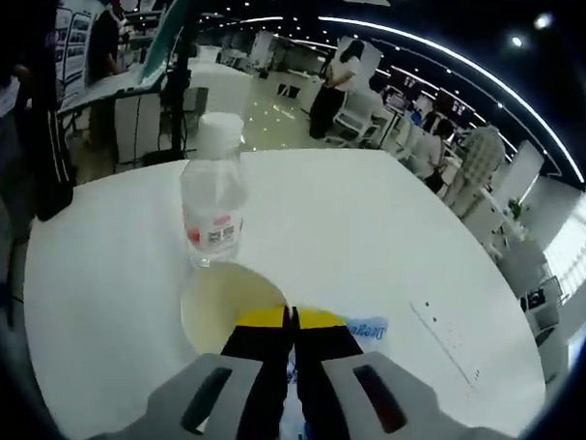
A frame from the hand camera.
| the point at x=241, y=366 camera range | 5cm |
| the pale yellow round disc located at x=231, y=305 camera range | 11cm |
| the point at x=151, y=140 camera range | 133cm |
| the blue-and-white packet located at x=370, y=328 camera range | 21cm |
